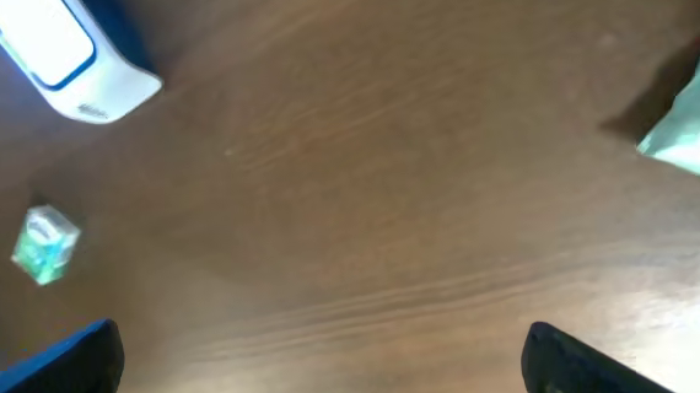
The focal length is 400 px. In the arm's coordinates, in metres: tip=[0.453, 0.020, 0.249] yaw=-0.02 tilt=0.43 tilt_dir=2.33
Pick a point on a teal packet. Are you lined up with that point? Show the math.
Teal packet: at (49, 233)
Going straight down, the gripper lands at: (413, 203)
Offset right in the picture: about -0.380 m
Offset up in the picture: about -0.050 m
Picture right, in the arm's axes = (cos(yaw), sin(yaw)) = (cos(-0.02), sin(-0.02)) = (1.000, -0.020)
Picture up, in the arm's axes = (-sin(yaw), cos(yaw)) = (0.020, 1.000)
Move = offset right * picture right + offset up * picture up = -0.380 * (1.000, -0.020) + (-0.050) * (0.020, 1.000) = (-0.381, -0.042) m
Goal = tip + move = (0.453, 0.020) + (-0.381, -0.042) = (0.072, -0.022) m
Length of the move = sqrt((-0.381)^2 + (-0.042)^2) = 0.383 m
Lined up (within 0.02 m)? 0.383 >= 0.02, so no
